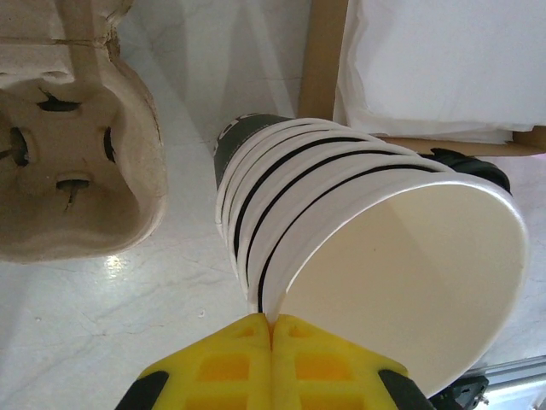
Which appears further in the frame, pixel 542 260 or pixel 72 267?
pixel 542 260

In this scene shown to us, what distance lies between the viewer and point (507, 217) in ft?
0.309

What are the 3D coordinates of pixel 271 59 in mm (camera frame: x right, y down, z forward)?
(3, -108, 245)

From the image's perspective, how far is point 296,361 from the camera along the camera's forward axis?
68 millimetres

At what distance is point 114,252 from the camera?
18.8cm

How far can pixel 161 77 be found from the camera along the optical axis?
23.0 cm

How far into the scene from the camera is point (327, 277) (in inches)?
5.52

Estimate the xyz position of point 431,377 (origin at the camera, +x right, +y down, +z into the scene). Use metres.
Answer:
(0.058, 0.062, 0.119)

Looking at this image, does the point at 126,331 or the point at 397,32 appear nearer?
the point at 397,32

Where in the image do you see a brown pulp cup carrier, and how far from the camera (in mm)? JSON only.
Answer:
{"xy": [69, 171], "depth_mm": 201}

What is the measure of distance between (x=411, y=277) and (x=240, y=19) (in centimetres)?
19.8

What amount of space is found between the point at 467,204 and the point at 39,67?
0.174 meters

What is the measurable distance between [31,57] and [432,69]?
0.813ft

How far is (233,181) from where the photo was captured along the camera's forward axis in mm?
141

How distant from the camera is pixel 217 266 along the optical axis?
12.06 inches

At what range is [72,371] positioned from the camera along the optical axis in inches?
12.22

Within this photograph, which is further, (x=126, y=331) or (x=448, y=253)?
(x=126, y=331)

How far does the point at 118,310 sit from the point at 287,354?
274 mm
